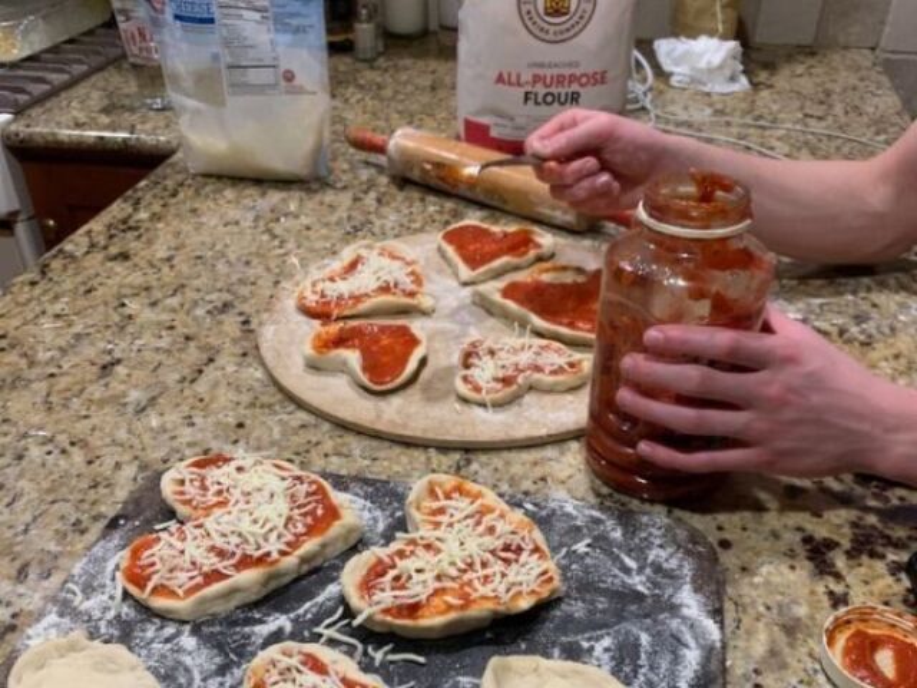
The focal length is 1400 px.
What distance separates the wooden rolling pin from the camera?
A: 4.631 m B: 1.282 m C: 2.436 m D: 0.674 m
B: 1.282 m
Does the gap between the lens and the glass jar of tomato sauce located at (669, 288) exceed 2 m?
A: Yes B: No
B: No
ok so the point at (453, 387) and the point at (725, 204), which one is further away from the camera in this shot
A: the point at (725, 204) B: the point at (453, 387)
B: the point at (453, 387)
